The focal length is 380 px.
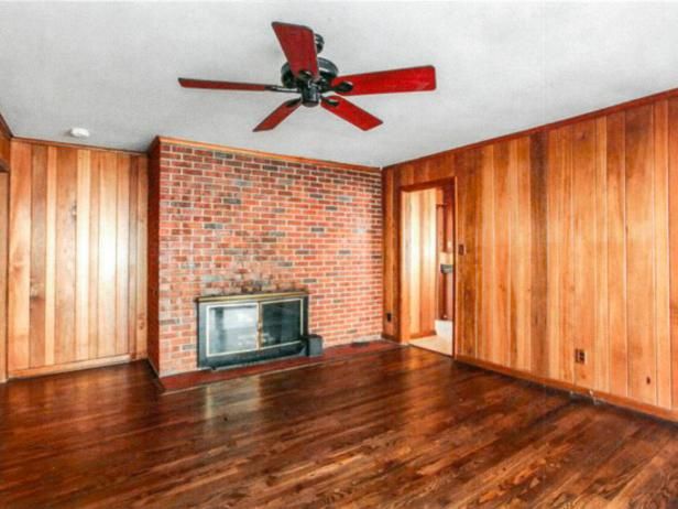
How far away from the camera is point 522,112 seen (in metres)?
3.03

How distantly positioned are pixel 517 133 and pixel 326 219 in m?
2.29

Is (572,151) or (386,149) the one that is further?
(386,149)

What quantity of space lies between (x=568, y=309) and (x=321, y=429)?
2295 mm

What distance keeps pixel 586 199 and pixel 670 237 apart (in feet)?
2.07

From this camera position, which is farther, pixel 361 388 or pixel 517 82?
pixel 361 388

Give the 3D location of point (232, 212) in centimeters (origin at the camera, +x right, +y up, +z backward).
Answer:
(-114, 45, -404)

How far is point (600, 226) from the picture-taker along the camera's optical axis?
9.89ft

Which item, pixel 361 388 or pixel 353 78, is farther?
pixel 361 388

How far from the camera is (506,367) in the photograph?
3686 mm

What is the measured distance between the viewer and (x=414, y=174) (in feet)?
15.4

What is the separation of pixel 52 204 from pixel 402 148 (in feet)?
12.0

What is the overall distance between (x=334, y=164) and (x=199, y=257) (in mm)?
1995

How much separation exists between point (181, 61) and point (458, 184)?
9.77ft

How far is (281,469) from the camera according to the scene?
2113mm

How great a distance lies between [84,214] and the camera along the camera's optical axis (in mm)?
3953

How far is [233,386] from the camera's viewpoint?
3.40 meters

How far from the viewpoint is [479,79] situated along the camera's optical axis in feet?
7.92

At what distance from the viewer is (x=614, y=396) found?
2939 millimetres

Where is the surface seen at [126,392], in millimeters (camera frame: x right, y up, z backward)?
(-1843, -1196, -3268)

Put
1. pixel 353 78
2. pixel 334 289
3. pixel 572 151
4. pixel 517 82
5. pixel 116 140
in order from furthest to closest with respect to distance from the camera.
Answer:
pixel 334 289 → pixel 116 140 → pixel 572 151 → pixel 517 82 → pixel 353 78

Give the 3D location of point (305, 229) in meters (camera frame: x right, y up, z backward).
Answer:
(-0.40, 0.30, -4.55)

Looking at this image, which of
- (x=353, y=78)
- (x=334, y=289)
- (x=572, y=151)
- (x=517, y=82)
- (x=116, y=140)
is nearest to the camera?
(x=353, y=78)
